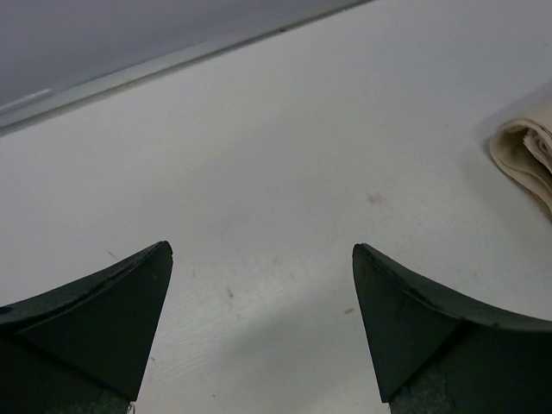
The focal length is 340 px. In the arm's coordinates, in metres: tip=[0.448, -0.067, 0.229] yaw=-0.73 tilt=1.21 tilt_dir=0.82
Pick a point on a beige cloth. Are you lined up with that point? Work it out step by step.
Beige cloth: pixel (522, 141)
Going straight down, the gripper lands at: (262, 293)
Gap right in the image ~ 0.296 m
Gap up in the image ~ 0.171 m
Image right, in the arm's axes = (cos(yaw), sin(yaw)) = (cos(-0.73), sin(-0.73)) = (0.745, -0.667)
Image up, in the arm's axes = (-sin(yaw), cos(yaw)) = (0.667, 0.745)
Move = gap right * image right + gap up * image up = 0.296 * (0.745, -0.667) + 0.171 * (0.667, 0.745) = (0.335, -0.070) m
Target = tip + move = (0.448, -0.067) + (0.335, -0.070) = (0.783, -0.137) m
Distance to move = sqrt(0.335**2 + (-0.070)**2) = 0.342 m
Lined up (within 0.02 m)? 0.342 >= 0.02, so no
